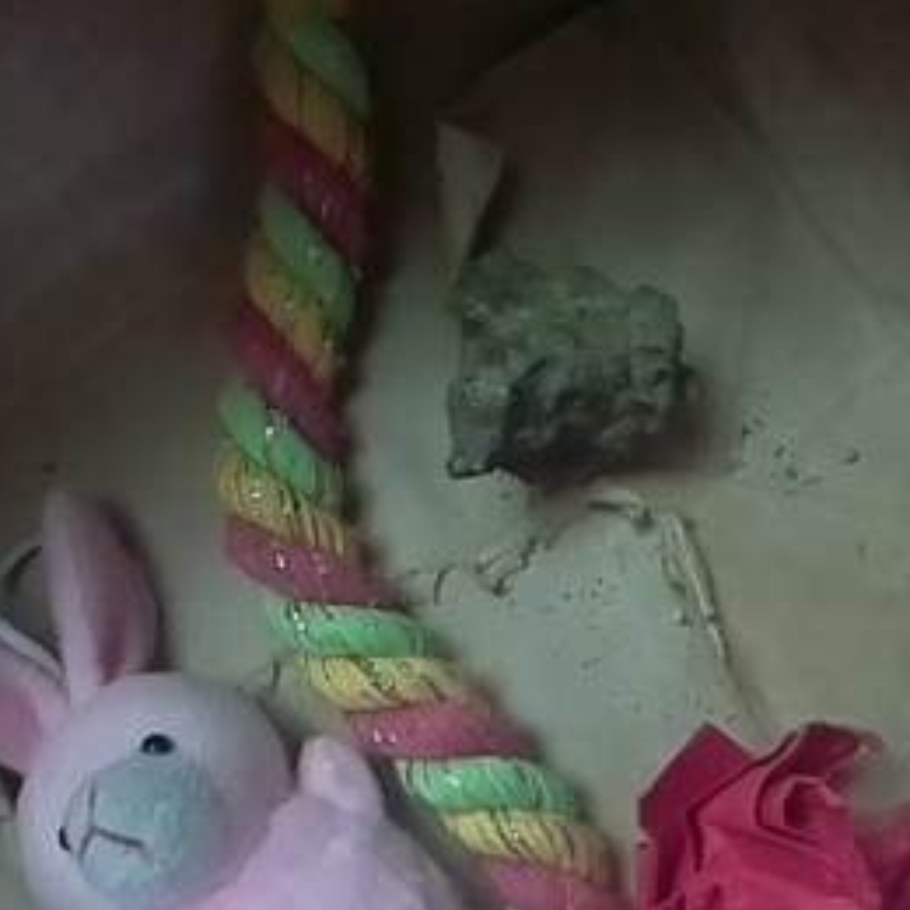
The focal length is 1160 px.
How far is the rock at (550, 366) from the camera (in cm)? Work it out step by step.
Physical size ~ 3.5 cm
Opposite edges: (461, 363), (692, 373)
Apparent size = sqrt((692 - 461)**2 + (373 - 363)**2) = 231 px
Depth = focal length * physical size / apparent size = 1160 * 3.5 / 231 = 17.6 cm
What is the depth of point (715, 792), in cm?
16.7
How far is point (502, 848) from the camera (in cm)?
17.4
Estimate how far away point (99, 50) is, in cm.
17.0
